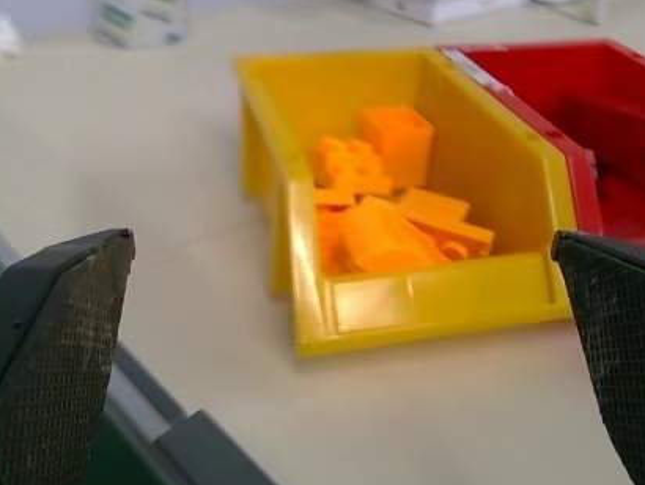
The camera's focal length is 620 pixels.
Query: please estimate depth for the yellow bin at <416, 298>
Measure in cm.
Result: 23.9
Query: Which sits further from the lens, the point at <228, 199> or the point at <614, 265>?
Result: point at <228, 199>
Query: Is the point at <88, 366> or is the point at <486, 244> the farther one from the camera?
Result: point at <486, 244>
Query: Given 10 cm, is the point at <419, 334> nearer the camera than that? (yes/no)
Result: No
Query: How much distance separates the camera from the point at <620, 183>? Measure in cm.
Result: 33.8
